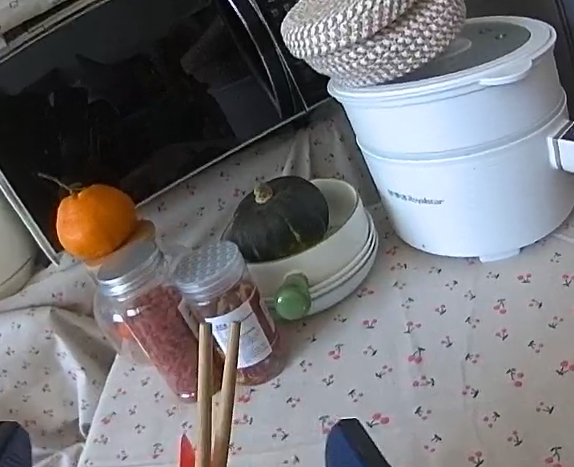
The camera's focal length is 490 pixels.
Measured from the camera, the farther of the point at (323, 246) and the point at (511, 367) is the point at (323, 246).
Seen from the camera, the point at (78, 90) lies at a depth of 51.1 cm.
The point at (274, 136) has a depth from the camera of 67.7 cm.
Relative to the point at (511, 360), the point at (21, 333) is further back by 21.2 cm.
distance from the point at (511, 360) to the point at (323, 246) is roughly 18.5 cm
